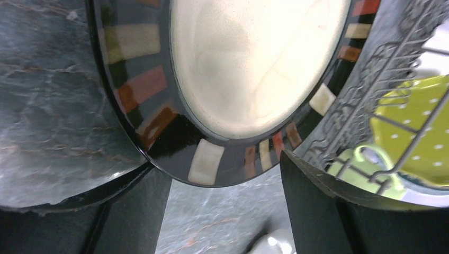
Swinging the camera right or left: which one points it more away from the green mug seen at (351, 177)?
left
If the gripper's shell got scuffed by the green mug seen at (351, 177), which side, left or right in the camera's view, would the scuff least likely be on?
left
Suppose the picture is rotated 270 degrees counterclockwise. Is the lime-green dotted plate seen at (426, 166) then in the bottom or top half?
bottom
